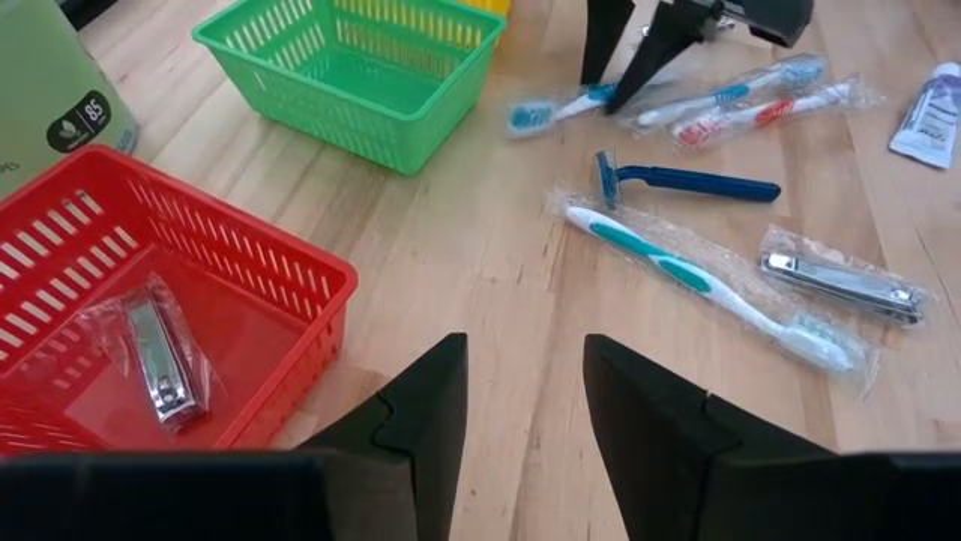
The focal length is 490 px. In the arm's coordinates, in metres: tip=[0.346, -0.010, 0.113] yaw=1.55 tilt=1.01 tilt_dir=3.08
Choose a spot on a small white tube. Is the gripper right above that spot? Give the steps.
Small white tube: at (922, 142)
Spot straight below the gripper: (491, 493)
Gap right in the picture ≈ 0.298 m
Gap up in the picture ≈ 0.226 m
Picture right, in the arm's axes = (cos(yaw), sin(yaw)) = (cos(1.55), sin(1.55)) = (0.021, 1.000)
Picture up, in the arm's axes = (-sin(yaw), cos(yaw)) = (-1.000, 0.021)
Move = gap right · picture right + gap up · picture up = 0.298 · (0.021, 1.000) + 0.226 · (-1.000, 0.021) = (-0.220, 0.303) m
New position = tip + move = (0.346, -0.010) + (-0.220, 0.303) = (0.126, 0.293) m
Distance to move = √((-0.220)² + 0.303²) = 0.374 m
Lined up (within 0.02 m)? 0.374 ≥ 0.02, so no
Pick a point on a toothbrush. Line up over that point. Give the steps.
Toothbrush: at (799, 340)
Spot straight below the gripper: (491, 493)
Gap right in the picture ≈ 0.152 m
Gap up in the picture ≈ 0.069 m
Picture right, in the arm's axes = (cos(yaw), sin(yaw)) = (cos(1.55), sin(1.55)) = (0.021, 1.000)
Picture up, in the arm's axes = (-sin(yaw), cos(yaw)) = (-1.000, 0.021)
Move = gap right · picture right + gap up · picture up = 0.152 · (0.021, 1.000) + 0.069 · (-1.000, 0.021) = (-0.066, 0.153) m
New position = tip + move = (0.346, -0.010) + (-0.066, 0.153) = (0.280, 0.143) m
Distance to move = √((-0.066)² + 0.153²) = 0.167 m
Lined up to begin with (within 0.02 m)? 0.167 ≥ 0.02, so no
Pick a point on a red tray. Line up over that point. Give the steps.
Red tray: at (105, 224)
Spot straight below the gripper: (491, 493)
Gap right in the picture ≈ -0.190 m
Gap up in the picture ≈ 0.110 m
Picture right, in the arm's axes = (cos(yaw), sin(yaw)) = (cos(1.55), sin(1.55)) = (0.021, 1.000)
Picture up, in the arm's axes = (-sin(yaw), cos(yaw)) = (-1.000, 0.021)
Move = gap right · picture right + gap up · picture up = -0.190 · (0.021, 1.000) + 0.110 · (-1.000, 0.021) = (-0.114, -0.188) m
New position = tip + move = (0.346, -0.010) + (-0.114, -0.188) = (0.232, -0.198) m
Distance to move = √((-0.114)² + (-0.188)²) = 0.220 m
Lined up to begin with (within 0.02 m)? 0.220 ≥ 0.02, so no
